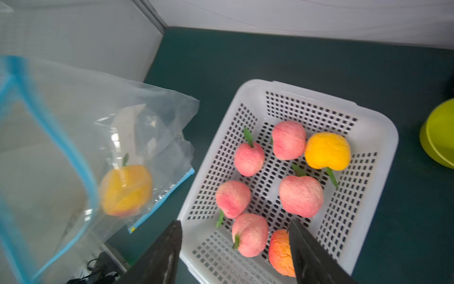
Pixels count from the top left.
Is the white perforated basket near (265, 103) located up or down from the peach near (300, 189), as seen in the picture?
up

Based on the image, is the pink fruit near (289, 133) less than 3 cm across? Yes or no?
no

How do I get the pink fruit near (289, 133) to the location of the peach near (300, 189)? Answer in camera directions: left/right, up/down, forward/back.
right: 0.9 cm; down: 9.1 cm; back: 2.7 cm

